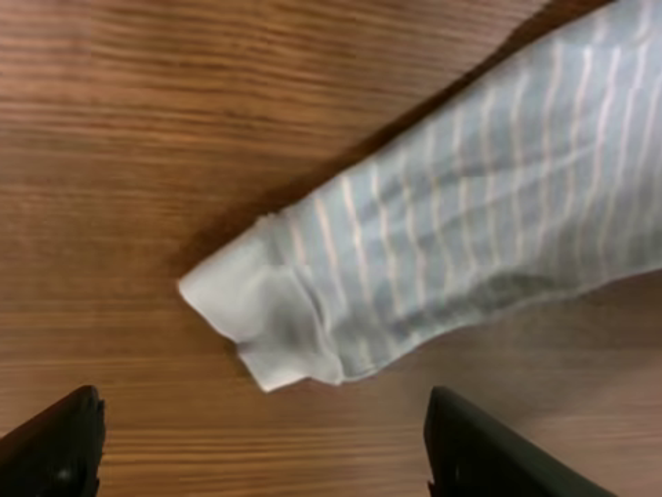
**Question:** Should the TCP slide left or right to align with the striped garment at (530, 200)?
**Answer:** right

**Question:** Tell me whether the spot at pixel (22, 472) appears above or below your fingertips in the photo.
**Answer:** The spot at pixel (22, 472) appears below the fingertips in the photo.

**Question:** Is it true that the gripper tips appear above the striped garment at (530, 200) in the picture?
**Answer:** No.

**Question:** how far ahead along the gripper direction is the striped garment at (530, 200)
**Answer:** About 80 mm, forward only.

